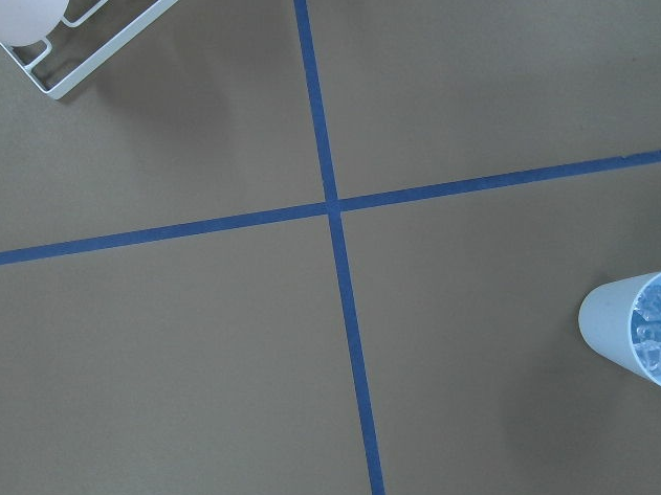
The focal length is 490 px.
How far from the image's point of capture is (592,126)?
388mm

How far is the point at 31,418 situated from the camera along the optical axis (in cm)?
37.7

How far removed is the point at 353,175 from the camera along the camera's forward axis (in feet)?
1.27

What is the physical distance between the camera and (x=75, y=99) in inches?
15.40

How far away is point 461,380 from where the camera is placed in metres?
0.38

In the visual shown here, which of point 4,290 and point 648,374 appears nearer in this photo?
point 648,374

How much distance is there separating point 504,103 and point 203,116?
240 millimetres

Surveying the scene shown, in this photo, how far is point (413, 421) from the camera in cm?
37.5

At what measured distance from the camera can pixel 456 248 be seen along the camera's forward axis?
383 millimetres

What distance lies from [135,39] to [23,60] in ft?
0.30

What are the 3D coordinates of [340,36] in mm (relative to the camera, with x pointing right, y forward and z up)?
(8, 393, 170)

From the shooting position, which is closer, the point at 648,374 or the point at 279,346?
the point at 648,374

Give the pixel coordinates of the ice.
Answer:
(654, 328)

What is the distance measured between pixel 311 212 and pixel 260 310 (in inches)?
3.40

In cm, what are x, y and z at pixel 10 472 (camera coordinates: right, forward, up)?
(-24.8, 37.5, -17.5)

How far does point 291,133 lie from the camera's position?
38.9cm

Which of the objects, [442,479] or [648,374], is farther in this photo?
[442,479]

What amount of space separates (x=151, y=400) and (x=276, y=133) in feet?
0.76
